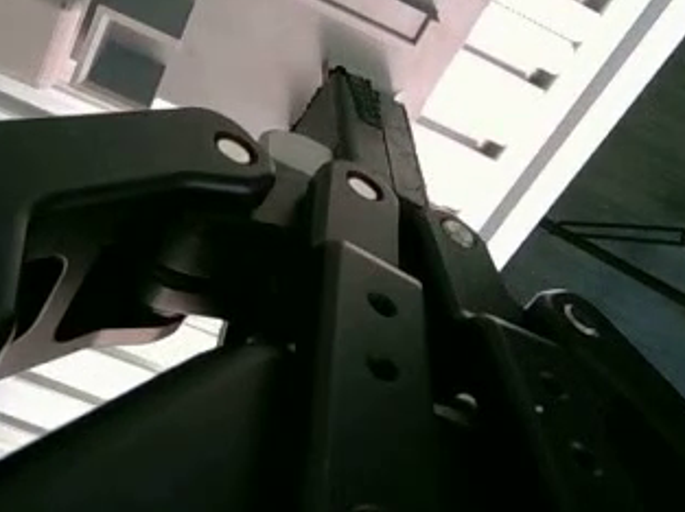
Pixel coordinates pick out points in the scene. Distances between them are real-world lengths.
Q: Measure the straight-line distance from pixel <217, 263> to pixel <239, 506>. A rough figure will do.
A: roughly 5 centimetres
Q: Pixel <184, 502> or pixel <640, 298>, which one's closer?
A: pixel <184, 502>
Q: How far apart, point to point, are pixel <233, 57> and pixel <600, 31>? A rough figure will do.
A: roughly 16 centimetres
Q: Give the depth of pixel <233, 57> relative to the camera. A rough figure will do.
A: roughly 36 centimetres
